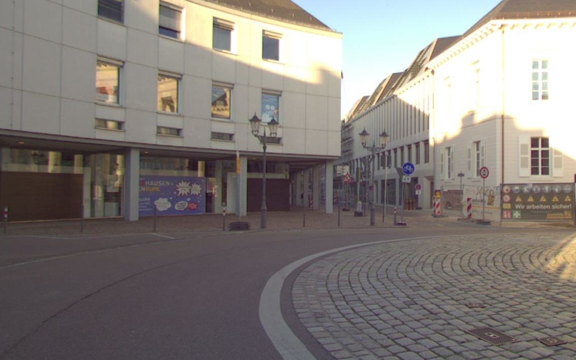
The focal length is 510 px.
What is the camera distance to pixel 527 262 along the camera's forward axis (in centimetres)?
873

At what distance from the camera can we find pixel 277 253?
1194 centimetres

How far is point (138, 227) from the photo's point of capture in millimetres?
23633

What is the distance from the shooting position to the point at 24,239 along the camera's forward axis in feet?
58.9

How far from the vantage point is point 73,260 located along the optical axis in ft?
37.6

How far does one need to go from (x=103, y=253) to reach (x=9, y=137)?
10.5 metres

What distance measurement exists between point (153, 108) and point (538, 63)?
25102mm

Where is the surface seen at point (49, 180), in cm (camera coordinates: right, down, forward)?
(-1106, 2, 2562)

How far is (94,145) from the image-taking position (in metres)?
24.1

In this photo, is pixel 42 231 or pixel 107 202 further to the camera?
pixel 107 202

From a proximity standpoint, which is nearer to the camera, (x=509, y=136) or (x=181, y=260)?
(x=181, y=260)

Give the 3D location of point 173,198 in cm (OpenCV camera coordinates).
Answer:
(-648, 103, 3047)

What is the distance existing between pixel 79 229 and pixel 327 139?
51.3 feet

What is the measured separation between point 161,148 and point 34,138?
20.0 ft

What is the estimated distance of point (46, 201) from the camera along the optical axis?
83.7 ft

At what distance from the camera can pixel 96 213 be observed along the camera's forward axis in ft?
92.1

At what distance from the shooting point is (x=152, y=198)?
29662 mm

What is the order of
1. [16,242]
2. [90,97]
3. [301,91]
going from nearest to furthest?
[16,242] < [90,97] < [301,91]

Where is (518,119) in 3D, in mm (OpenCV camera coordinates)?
(15811, -4006, 33052)

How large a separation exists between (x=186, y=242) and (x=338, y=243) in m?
4.62

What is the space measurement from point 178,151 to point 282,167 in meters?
9.29

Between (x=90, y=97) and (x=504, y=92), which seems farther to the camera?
(x=504, y=92)

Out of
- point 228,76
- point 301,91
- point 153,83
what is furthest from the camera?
point 301,91
